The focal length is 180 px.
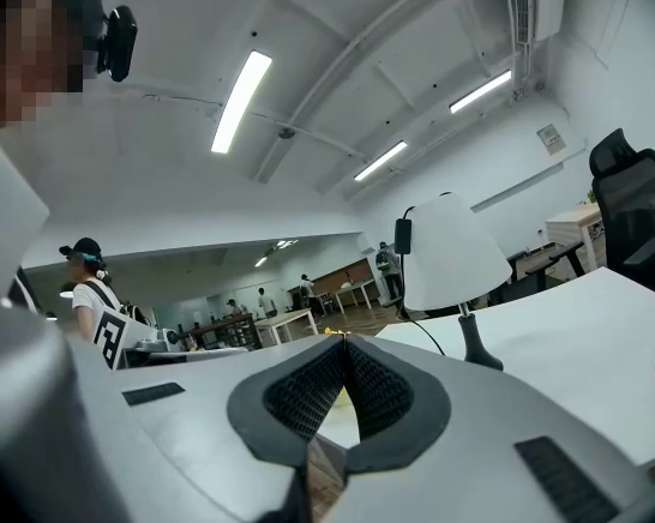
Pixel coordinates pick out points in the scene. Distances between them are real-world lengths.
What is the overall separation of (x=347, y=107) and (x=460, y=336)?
3.19m

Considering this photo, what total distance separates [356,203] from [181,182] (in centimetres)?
413.4

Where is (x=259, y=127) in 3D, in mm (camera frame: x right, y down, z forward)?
(-1072, -1998, 2280)

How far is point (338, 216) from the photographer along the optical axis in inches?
177.28

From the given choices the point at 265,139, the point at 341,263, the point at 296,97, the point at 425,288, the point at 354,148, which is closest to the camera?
the point at 425,288

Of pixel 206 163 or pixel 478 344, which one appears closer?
pixel 478 344

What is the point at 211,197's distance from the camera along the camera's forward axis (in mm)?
2747

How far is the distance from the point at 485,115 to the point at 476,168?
1.10m

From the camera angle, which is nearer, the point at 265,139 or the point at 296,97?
the point at 296,97

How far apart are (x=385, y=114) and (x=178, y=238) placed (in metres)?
3.96

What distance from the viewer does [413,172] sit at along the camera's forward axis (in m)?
3.59

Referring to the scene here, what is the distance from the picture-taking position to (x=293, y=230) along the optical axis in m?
3.65

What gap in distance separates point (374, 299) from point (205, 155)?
16.543 ft

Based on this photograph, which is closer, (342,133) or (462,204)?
(462,204)

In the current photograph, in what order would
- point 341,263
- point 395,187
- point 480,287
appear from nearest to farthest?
point 480,287, point 395,187, point 341,263

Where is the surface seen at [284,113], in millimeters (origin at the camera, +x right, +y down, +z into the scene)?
(-675, -2161, 2172)

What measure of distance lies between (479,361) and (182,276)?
6.92 m

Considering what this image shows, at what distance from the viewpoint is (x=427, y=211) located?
0.27 metres

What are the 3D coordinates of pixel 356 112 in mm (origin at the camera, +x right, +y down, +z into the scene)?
(438, -2429, 2378)

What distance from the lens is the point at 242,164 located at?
2.95 m

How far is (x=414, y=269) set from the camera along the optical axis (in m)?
0.29

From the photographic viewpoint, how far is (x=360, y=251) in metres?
4.86

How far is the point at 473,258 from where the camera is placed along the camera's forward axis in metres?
0.23
